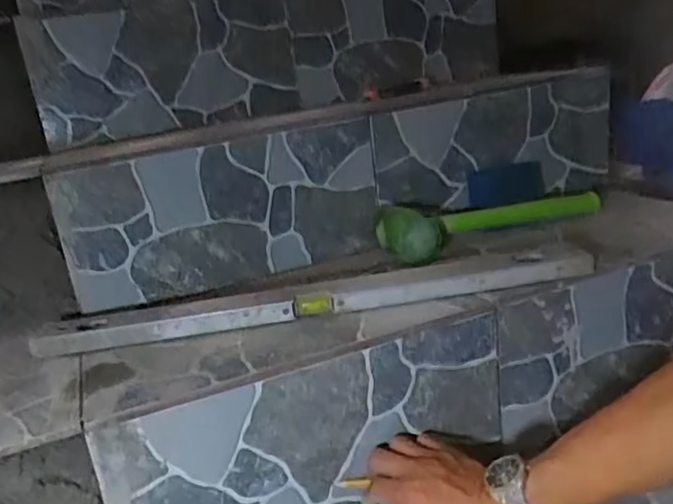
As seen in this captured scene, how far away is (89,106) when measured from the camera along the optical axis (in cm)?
85.6

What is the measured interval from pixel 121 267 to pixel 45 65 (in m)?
0.348

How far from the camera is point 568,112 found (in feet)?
2.878

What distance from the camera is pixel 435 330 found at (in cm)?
59.3

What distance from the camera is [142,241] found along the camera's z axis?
704 mm

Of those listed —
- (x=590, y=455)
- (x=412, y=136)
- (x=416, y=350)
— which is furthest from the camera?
(x=412, y=136)

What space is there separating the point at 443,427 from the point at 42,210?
49.7 centimetres

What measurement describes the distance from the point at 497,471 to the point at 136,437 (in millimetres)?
307

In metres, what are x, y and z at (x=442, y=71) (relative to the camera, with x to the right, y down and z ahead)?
(0.176, -0.302, 1.025)

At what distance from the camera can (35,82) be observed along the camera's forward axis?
2.739 feet

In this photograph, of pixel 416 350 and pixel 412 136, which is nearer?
pixel 416 350

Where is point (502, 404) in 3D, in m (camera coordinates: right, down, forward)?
(0.175, 0.161, 0.651)

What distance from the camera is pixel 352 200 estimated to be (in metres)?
0.794

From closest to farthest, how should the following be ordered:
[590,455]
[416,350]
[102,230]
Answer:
[590,455] → [416,350] → [102,230]

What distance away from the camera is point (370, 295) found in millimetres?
632

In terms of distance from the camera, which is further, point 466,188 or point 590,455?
point 466,188

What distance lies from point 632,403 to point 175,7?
772 millimetres

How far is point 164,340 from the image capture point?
2.029 feet

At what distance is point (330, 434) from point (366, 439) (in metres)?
0.038

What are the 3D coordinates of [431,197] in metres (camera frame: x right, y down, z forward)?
(0.129, -0.074, 0.839)

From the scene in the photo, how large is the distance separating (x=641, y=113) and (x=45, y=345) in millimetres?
1058

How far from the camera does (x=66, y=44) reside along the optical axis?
2.735ft

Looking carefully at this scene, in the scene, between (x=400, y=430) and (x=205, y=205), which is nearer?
(x=400, y=430)
